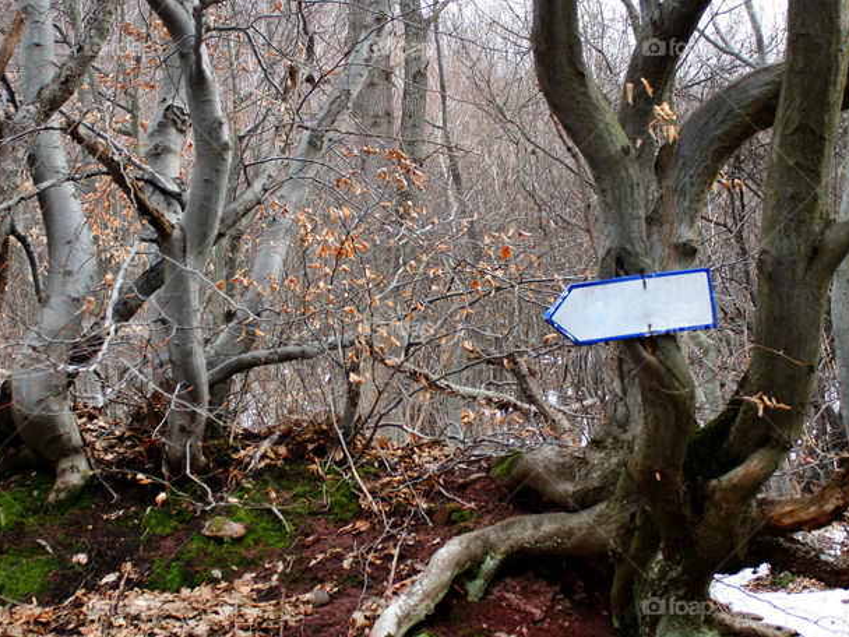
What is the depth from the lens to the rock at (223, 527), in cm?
432.0
